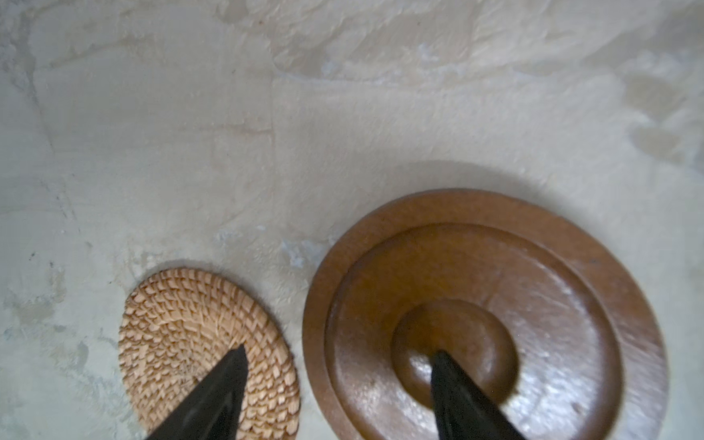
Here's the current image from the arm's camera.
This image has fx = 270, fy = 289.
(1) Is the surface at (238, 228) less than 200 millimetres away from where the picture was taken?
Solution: Yes.
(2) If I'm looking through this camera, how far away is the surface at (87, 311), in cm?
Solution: It's about 15.0 centimetres away.
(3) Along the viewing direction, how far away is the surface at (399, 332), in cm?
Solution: That's 10.0 centimetres.
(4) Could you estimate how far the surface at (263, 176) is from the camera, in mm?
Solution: The surface at (263, 176) sits about 111 millimetres away.
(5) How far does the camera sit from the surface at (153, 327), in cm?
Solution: I'd estimate 13.1 centimetres.
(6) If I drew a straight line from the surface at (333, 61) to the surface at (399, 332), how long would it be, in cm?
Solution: Around 9.6 centimetres.
